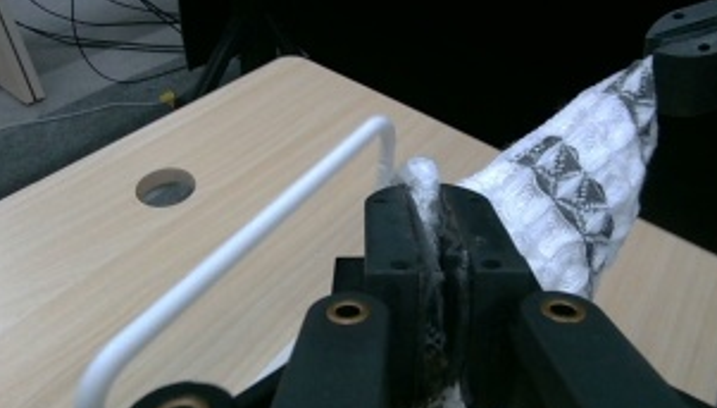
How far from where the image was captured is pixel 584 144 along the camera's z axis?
14.2cm

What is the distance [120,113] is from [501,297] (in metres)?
1.652

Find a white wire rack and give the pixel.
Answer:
(234,251)

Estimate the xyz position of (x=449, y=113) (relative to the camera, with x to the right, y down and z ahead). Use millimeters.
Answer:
(220, -220, 1245)

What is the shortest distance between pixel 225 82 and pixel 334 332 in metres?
1.643

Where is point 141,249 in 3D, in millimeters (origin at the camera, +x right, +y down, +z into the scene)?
(-165, 34, 403)

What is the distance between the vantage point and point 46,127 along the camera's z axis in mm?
1468

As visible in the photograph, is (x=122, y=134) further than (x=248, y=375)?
Yes

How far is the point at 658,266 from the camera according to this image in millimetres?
420

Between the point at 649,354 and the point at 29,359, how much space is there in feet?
1.371

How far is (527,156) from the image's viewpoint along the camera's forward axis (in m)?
0.129

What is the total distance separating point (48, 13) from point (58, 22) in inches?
3.68

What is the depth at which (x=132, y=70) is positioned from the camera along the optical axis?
1.690m

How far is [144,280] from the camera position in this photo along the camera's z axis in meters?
0.383

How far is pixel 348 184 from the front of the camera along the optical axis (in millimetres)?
469

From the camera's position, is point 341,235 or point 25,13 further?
point 25,13

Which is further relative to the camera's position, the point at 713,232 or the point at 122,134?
the point at 122,134

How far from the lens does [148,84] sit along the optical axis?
163.9 centimetres
